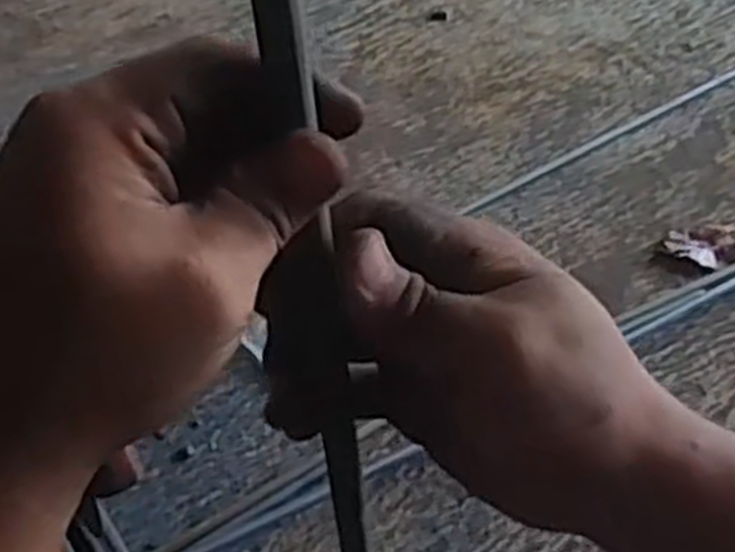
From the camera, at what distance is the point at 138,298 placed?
0.748ft

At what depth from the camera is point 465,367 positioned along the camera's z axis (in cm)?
28.9

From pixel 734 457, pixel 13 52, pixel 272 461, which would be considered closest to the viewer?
pixel 734 457

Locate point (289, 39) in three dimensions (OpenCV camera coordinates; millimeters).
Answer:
(-19, -56, 246)

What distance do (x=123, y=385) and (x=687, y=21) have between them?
1495 millimetres

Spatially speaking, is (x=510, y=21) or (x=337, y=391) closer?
(x=337, y=391)

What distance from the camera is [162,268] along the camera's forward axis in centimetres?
22.9

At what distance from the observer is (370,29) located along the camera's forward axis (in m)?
1.52

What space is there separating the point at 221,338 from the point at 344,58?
1.26m

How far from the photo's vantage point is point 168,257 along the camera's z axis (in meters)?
0.23

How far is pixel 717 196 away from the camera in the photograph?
4.272ft

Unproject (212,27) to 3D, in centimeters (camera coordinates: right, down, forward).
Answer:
(-22.9, -36.5, 152.5)

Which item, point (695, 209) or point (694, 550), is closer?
point (694, 550)

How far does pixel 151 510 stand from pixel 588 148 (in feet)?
2.43

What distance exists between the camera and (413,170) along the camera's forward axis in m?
1.31

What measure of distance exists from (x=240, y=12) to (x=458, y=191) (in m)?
0.50

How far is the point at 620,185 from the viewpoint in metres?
1.30

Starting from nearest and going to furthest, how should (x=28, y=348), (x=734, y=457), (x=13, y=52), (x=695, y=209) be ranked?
(x=28, y=348) → (x=734, y=457) → (x=695, y=209) → (x=13, y=52)

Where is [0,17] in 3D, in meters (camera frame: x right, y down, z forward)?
(-0.540, -0.379, 1.511)

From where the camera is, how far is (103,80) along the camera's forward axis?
24.0 cm

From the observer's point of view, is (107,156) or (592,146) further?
(592,146)

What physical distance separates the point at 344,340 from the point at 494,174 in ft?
3.33

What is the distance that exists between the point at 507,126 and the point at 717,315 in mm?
382
